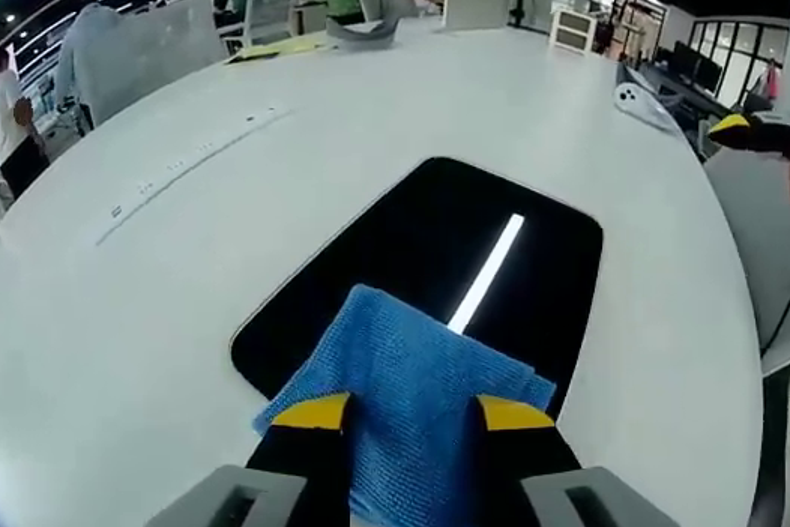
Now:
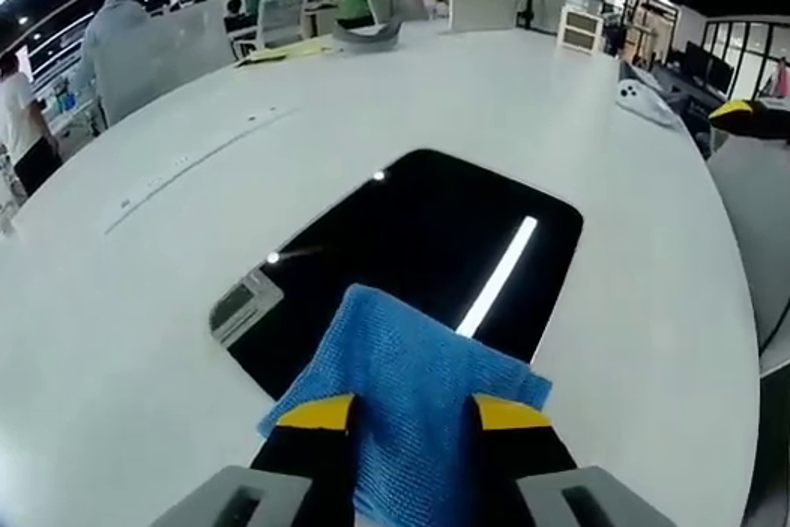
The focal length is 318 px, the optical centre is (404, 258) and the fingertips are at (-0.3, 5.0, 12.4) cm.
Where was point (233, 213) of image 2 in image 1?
[236, 223]
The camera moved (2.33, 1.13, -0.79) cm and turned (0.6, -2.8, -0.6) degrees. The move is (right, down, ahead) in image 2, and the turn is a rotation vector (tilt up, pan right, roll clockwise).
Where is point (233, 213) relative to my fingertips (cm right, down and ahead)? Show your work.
Same point in image 1: (236, 223)
Lens distortion: too large to triangulate
Depth ~ 23.1 cm
Right of the camera ~ -13.9 cm
Down from the camera ~ -3.6 cm
From the fingertips = (right, down, depth) - fingertips = (-13.9, -3.6, 23.1) - (-0.3, 5.0, 12.4) = (-13.6, -8.6, 10.7) cm
Between the fingers? no
